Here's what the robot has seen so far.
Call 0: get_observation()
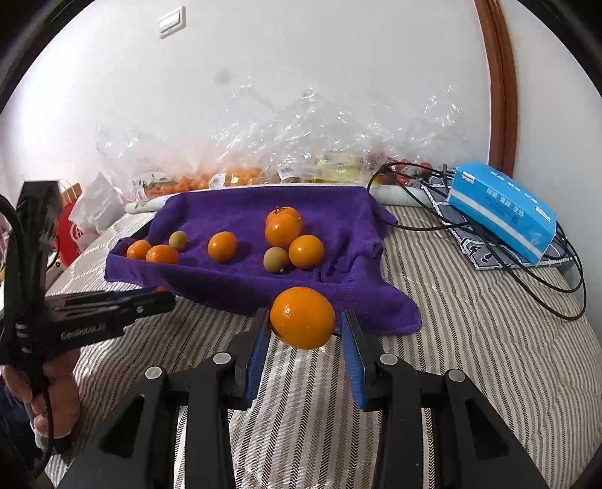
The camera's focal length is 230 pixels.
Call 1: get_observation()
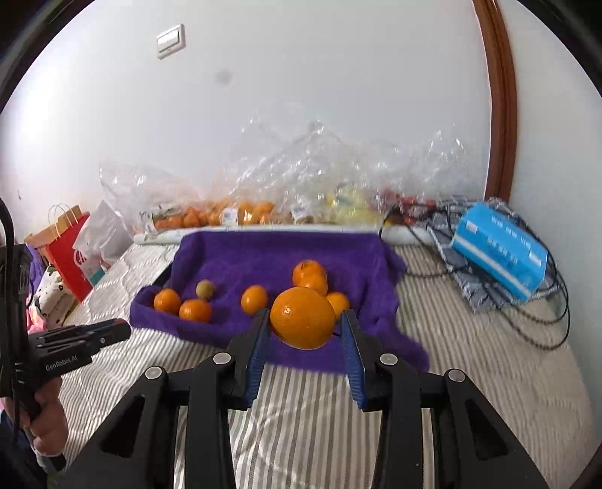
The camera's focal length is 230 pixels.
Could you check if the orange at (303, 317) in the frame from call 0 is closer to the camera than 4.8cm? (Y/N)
N.
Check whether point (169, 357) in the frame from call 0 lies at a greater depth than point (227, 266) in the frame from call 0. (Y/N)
N.
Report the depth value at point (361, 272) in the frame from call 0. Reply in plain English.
Roughly 16.7cm.
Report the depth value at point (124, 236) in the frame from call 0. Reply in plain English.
Looks like 37.4cm.
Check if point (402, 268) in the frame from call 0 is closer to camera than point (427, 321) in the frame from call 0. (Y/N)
N.
